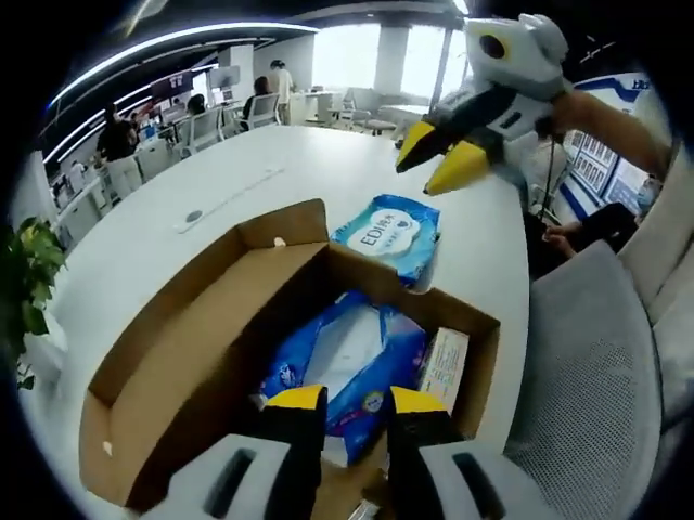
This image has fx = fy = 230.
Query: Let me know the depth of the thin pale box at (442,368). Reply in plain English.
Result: I'd estimate 14.8 centimetres.
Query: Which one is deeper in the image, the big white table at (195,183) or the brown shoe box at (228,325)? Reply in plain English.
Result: The farther one is the big white table.
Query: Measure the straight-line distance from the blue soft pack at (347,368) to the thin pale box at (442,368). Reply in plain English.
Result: Close to 6.8 centimetres.
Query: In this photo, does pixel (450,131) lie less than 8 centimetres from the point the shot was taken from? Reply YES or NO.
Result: NO
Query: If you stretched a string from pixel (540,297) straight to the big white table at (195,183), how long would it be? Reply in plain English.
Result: The distance is about 80.6 centimetres.
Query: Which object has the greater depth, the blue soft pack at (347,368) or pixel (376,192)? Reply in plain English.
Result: That would be pixel (376,192).
